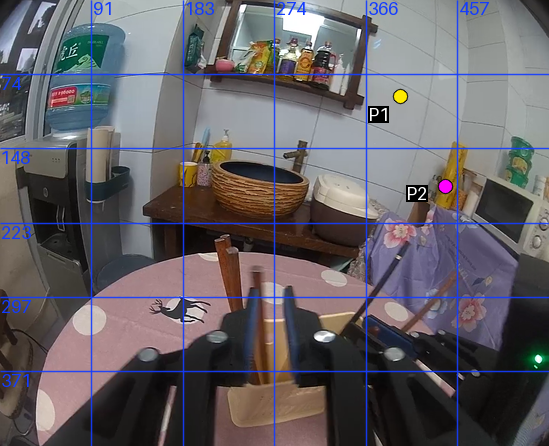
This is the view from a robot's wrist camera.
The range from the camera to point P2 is 92.6 centimetres.
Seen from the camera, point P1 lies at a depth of 95.1 centimetres.
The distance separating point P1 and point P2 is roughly 52.9 centimetres.
